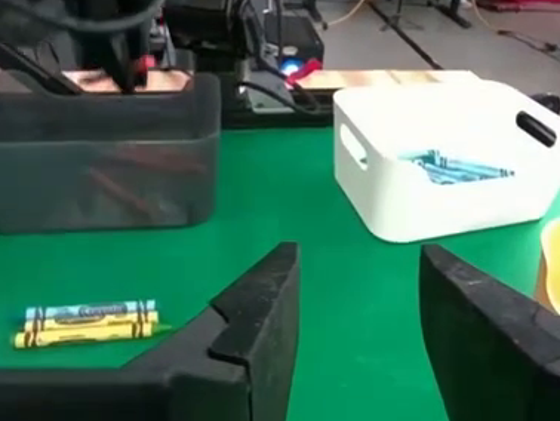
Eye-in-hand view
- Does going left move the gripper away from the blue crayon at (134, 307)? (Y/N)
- N
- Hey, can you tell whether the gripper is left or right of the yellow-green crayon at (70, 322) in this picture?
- Right
